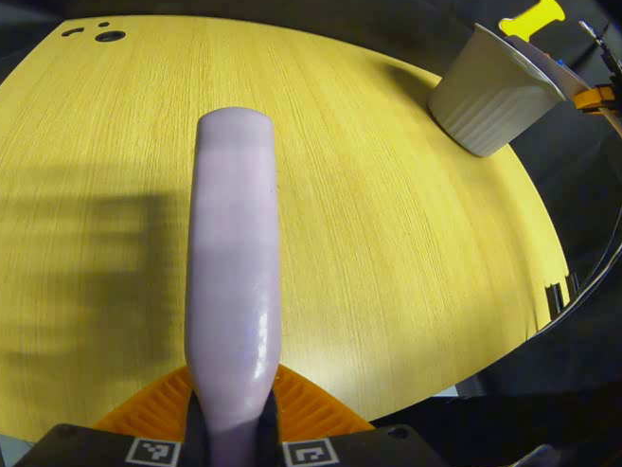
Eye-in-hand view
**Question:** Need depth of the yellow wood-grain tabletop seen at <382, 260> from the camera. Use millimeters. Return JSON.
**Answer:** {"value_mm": 294}

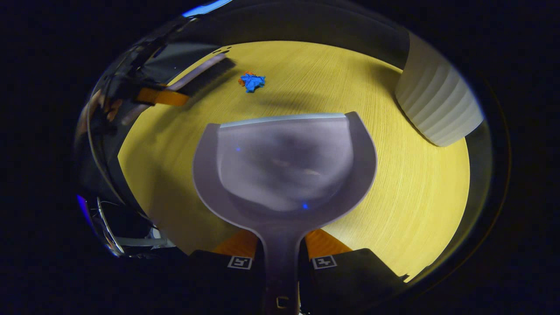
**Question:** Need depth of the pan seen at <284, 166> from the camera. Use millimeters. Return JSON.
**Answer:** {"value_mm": 156}

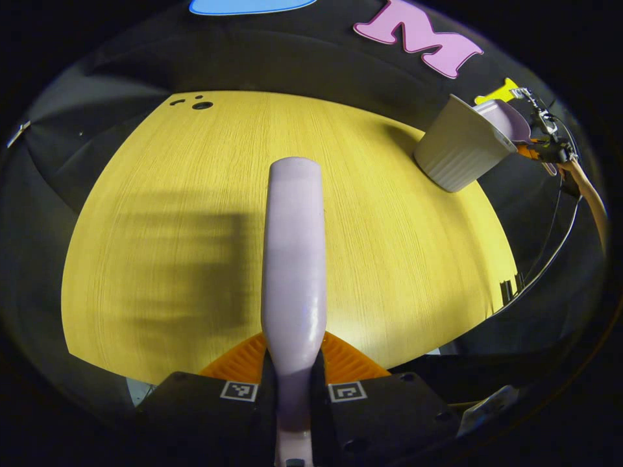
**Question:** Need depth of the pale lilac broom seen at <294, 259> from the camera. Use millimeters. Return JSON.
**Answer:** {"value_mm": 108}

